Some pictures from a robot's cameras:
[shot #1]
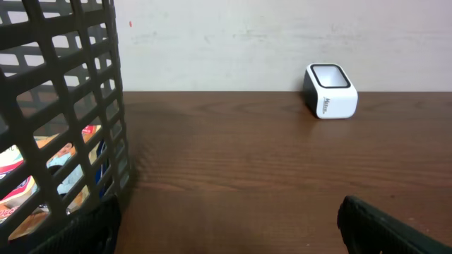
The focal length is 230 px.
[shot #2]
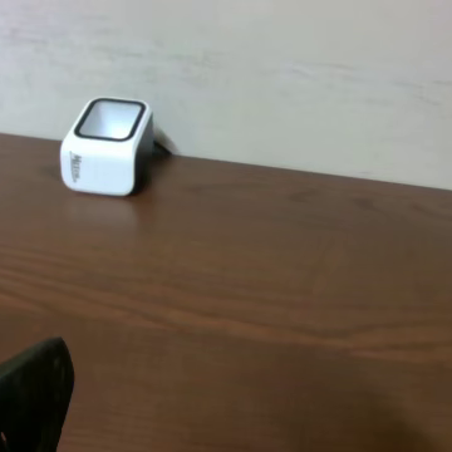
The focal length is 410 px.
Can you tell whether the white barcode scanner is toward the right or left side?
left
